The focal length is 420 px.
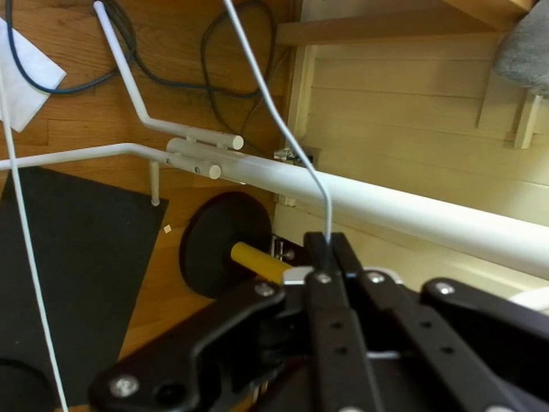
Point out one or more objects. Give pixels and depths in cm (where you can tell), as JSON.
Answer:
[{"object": "metal hanger", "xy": [19, 186]}, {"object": "coat stand", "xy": [398, 201], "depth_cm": 39.2}]

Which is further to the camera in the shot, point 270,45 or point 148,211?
point 270,45

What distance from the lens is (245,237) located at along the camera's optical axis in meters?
1.35

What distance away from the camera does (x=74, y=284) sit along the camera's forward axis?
100.2 centimetres

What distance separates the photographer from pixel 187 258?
1.20 metres

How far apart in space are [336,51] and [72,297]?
3.294 feet

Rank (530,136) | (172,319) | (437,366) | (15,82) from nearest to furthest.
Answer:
(437,366)
(15,82)
(530,136)
(172,319)

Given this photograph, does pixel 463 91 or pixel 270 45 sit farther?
pixel 270 45

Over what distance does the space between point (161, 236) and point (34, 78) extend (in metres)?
0.50

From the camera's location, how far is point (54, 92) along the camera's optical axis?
0.87 m

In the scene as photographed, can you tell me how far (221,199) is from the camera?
1243 millimetres

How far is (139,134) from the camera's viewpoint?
1.03 m

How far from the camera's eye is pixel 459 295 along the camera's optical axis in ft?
0.39

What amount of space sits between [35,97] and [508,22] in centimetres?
88.4

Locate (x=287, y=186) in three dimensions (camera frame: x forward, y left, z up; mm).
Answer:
(495, -15, 23)

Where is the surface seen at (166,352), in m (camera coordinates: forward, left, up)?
(0.093, 0.024, -0.033)

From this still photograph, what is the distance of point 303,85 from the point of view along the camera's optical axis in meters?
1.33

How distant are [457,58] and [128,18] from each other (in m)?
0.78
